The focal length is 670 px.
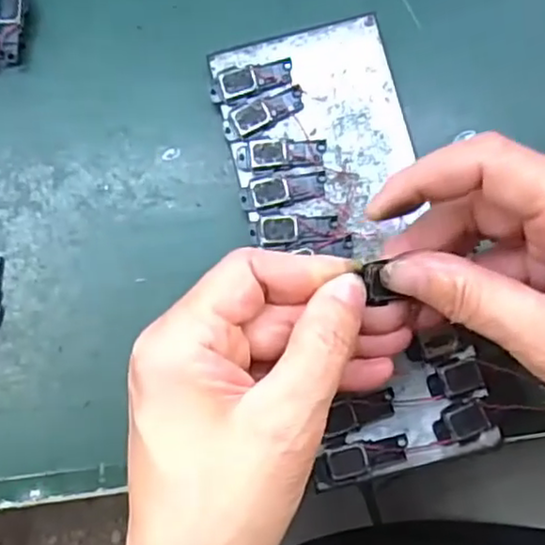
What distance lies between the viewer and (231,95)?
308 mm

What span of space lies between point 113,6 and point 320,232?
153 millimetres

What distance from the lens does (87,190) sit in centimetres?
31.5

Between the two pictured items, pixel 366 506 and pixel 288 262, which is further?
pixel 366 506

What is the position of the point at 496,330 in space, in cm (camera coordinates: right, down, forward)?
(7.4, 1.9, 22.3)

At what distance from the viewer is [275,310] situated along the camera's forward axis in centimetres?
24.0

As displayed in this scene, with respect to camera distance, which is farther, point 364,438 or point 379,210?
point 364,438

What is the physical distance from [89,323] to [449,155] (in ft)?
0.59

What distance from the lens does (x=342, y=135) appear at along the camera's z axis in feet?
1.01

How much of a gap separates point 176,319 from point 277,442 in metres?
0.05

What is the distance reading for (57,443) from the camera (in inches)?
11.79

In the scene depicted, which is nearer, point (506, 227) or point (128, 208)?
point (506, 227)

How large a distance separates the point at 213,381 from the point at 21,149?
173 millimetres

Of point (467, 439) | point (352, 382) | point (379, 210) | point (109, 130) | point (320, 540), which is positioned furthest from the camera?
point (320, 540)

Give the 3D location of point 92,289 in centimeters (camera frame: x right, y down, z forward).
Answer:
(-8.3, 0.8, 31.0)

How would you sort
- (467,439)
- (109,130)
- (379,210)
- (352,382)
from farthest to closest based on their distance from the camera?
1. (109,130)
2. (467,439)
3. (352,382)
4. (379,210)

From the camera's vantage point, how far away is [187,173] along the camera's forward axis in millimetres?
315

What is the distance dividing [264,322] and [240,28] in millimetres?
163

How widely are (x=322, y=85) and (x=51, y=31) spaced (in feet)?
0.45

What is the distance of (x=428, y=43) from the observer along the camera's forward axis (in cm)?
32.1

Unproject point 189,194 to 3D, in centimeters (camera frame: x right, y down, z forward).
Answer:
(-3.9, -3.6, 31.4)

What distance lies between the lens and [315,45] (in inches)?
12.29

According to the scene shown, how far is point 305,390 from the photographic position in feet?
0.69
